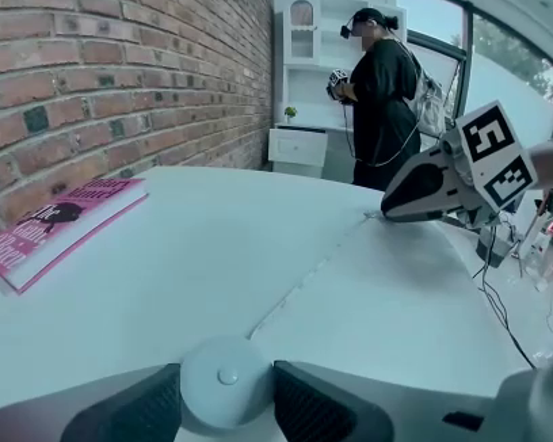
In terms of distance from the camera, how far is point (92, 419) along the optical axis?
0.023m

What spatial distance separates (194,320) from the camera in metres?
0.123

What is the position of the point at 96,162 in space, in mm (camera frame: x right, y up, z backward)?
(-356, 144, -325)

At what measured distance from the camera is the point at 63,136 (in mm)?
239

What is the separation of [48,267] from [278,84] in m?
2.237

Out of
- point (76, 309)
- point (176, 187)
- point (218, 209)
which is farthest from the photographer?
point (176, 187)

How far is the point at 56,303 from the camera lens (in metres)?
0.104

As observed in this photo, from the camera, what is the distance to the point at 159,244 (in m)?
0.192

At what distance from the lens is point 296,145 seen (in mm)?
1434

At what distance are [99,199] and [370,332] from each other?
1.119ft

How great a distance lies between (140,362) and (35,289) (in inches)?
6.23

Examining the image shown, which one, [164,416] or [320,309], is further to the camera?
[320,309]

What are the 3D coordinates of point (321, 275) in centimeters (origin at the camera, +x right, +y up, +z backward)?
(4.1, -4.7, -18.0)

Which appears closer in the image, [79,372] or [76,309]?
[79,372]

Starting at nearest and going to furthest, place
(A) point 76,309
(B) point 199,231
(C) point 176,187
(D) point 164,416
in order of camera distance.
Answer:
(D) point 164,416 → (A) point 76,309 → (B) point 199,231 → (C) point 176,187

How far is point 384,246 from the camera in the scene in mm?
237

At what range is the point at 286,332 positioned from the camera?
0.414 feet

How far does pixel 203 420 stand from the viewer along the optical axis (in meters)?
0.059

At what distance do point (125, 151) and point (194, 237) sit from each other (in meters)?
0.375

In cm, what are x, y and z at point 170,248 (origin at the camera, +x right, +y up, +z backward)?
(-10.7, -2.6, -18.8)

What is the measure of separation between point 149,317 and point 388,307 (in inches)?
7.50

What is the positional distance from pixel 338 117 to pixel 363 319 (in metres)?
2.254
